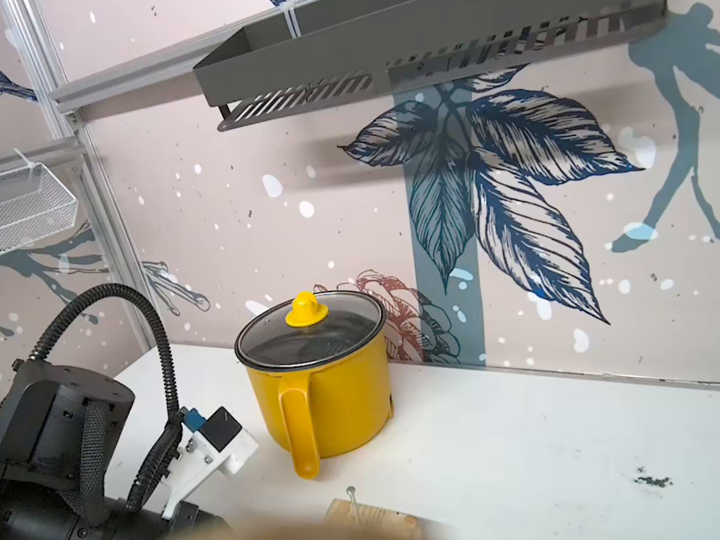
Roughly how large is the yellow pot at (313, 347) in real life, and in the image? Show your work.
Physical size ≈ 16.8 cm
Opposite edges: (295, 298), (357, 447)
Size in pixels = √((357 - 295)² + (447 - 298)²) = 161 px
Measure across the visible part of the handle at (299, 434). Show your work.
Physical size ≈ 10.0 cm
Opposite edges: (292, 372), (304, 478)
Size in pixels = √((304 - 292)² + (478 - 372)²) = 107 px
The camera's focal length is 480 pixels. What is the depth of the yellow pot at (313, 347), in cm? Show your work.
Depth = focal length × physical size / size in pixels = 480 × 16.8 / 161 = 50.1 cm
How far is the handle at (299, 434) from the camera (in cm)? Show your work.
Depth = focal length × physical size / size in pixels = 480 × 10.0 / 107 = 44.9 cm
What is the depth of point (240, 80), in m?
0.459
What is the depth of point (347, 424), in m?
0.511
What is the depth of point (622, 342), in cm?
56.1
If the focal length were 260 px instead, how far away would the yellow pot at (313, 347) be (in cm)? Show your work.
Depth = focal length × physical size / size in pixels = 260 × 16.8 / 161 = 27.1 cm
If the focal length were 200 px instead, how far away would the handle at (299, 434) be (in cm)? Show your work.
Depth = focal length × physical size / size in pixels = 200 × 10.0 / 107 = 18.7 cm
